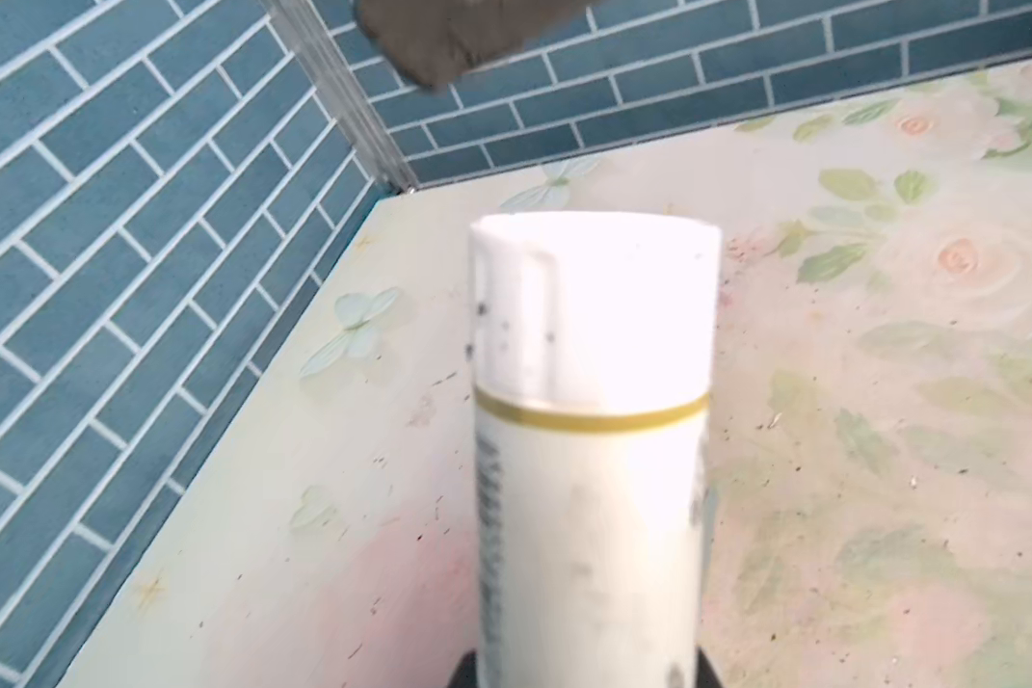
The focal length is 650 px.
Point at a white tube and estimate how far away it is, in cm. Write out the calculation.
Location: (594, 517)
Edges: (477, 516), (703, 516)
Apparent span = 703 − 477 = 226 px
Actual span ≈ 2.2 cm
Distance = focal length × actual span ÷ apparent span = 650 × 2.2 ÷ 226 = 6.3 cm
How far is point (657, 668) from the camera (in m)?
0.064
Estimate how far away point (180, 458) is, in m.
0.580
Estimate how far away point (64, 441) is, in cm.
49.9
